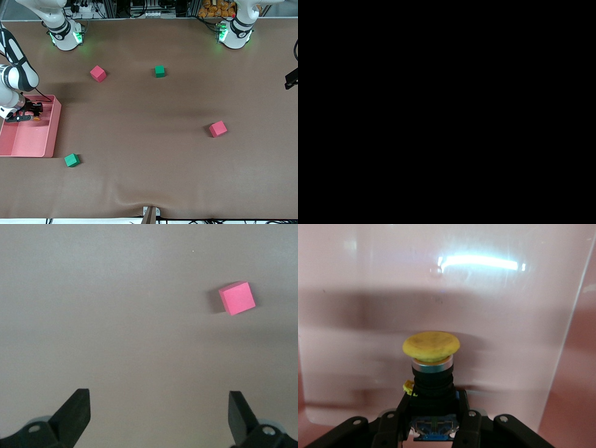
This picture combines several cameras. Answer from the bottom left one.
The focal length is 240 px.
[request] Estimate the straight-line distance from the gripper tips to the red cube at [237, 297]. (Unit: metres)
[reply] 0.410 meters.
